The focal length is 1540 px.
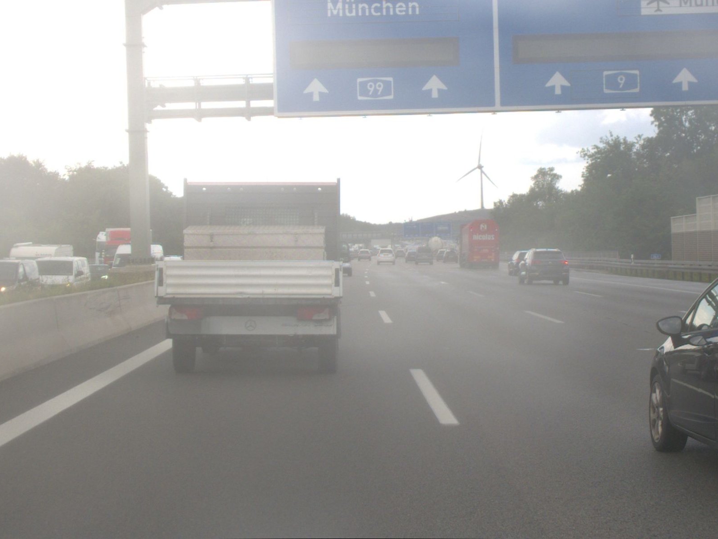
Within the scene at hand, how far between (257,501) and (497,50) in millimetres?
37036

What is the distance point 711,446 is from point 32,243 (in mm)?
66640

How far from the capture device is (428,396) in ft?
52.7

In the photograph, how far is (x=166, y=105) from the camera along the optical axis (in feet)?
154

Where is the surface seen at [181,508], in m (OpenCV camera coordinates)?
(-1.04, 1.40, 9.06)

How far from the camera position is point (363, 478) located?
1025 centimetres

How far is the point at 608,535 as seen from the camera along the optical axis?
8382mm

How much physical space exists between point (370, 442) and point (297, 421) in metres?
1.58

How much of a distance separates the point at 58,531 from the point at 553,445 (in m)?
4.99

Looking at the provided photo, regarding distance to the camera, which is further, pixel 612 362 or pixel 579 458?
pixel 612 362

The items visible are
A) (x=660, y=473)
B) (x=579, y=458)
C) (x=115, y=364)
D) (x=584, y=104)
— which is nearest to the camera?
(x=660, y=473)

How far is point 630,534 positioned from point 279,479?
270cm

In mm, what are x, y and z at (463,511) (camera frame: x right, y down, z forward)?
(616, 1423, 9113)

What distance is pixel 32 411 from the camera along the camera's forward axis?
47.4 ft

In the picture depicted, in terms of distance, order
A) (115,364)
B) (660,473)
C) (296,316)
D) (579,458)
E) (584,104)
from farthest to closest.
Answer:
(584,104) > (115,364) > (296,316) > (579,458) > (660,473)

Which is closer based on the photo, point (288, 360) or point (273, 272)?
point (273, 272)

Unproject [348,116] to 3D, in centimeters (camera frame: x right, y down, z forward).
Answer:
(-33, -449, 4553)

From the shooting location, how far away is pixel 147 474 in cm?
1039

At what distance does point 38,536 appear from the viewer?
8.08 meters

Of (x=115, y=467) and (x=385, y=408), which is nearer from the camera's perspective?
(x=115, y=467)

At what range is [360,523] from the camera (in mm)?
8697

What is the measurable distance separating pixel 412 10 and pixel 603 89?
6.09 metres

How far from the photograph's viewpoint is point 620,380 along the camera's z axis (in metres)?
18.0
